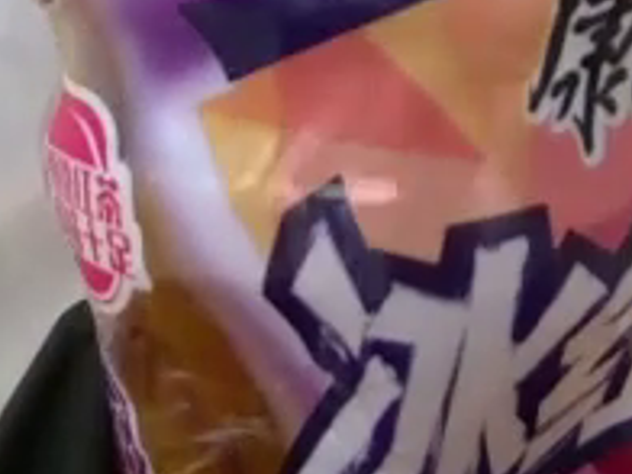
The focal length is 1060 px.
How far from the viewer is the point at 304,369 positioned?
7.7cm

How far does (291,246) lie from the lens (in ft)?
0.240

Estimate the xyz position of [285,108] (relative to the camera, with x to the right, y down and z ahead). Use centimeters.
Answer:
(-0.2, -0.8, 7.1)

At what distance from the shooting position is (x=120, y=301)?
0.084 m

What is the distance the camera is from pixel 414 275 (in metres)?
0.073

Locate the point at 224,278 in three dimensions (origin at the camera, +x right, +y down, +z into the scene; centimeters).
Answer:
(-0.7, 0.3, 7.6)

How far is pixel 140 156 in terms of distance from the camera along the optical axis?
0.077 m

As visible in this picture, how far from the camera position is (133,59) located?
7.5 cm

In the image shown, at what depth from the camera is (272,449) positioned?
0.263 ft

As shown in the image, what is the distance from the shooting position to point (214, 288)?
7.7 cm

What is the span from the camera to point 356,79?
6.9cm
